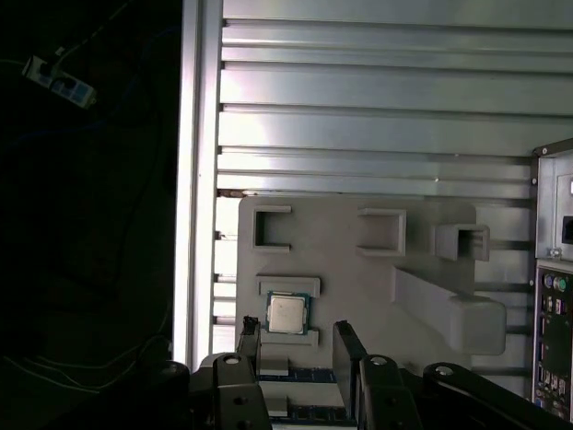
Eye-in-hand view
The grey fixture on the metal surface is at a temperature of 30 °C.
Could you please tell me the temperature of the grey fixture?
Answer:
The grey fixture is at 30 °C.
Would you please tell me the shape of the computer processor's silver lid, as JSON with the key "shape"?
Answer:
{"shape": "square"}
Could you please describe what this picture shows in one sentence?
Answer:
A robot gripper is positioned over a grey fixture holding computer parts, on a ribbed metal work surface with part of a computer case at the right edge.
Can you tell if the grey fixture plate at pixel (357, 283) is more than 60 cm away from the camera? Return a boolean.
Answer:
False
I'm wondering how far the cpu at pixel (286, 313) is from the grey fixture plate at pixel (357, 283). (Unit: centimeters) Just the number.
Answer:
7
